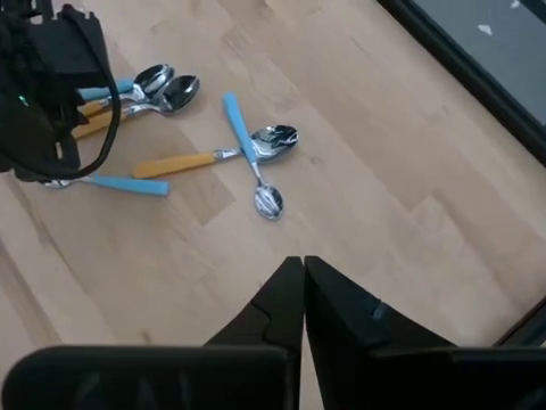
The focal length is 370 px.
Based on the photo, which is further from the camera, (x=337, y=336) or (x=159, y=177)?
(x=159, y=177)

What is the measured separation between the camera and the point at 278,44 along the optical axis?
0.458m

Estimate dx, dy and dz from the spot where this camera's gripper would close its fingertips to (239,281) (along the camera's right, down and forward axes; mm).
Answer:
(-44, 62, 280)

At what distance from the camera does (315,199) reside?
0.410 meters

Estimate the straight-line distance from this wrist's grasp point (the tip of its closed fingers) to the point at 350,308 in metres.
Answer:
0.038

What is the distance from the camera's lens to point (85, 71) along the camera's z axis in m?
0.300

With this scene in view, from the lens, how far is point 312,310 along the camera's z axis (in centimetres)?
9.1

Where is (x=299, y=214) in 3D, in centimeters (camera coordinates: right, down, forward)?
(2.9, 1.1, 40.6)

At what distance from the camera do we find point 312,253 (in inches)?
15.60

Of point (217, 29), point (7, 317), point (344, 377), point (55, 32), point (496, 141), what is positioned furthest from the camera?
point (217, 29)

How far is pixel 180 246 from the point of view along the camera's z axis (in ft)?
1.306

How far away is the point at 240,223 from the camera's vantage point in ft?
1.325

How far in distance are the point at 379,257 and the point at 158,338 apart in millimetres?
247

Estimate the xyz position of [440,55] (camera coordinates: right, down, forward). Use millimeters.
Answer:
(202, -180, 445)

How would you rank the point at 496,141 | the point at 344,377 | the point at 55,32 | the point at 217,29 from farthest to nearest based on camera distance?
1. the point at 217,29
2. the point at 496,141
3. the point at 55,32
4. the point at 344,377

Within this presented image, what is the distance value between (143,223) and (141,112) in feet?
0.446

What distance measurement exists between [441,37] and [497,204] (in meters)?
0.207

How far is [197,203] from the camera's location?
409 millimetres

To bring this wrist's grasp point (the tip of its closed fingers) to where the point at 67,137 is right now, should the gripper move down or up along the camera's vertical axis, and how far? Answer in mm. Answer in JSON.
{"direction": "up", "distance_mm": 79}

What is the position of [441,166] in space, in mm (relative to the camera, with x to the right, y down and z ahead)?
(191, -43, 419)

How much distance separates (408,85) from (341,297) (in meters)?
0.428

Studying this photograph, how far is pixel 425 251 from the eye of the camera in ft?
1.301

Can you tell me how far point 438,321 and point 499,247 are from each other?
0.106m

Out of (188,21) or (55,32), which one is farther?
(188,21)

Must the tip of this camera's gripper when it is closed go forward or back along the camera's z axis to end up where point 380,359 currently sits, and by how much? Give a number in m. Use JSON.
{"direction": "back", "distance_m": 0.056}

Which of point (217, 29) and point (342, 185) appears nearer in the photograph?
point (342, 185)

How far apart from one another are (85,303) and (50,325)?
42 millimetres
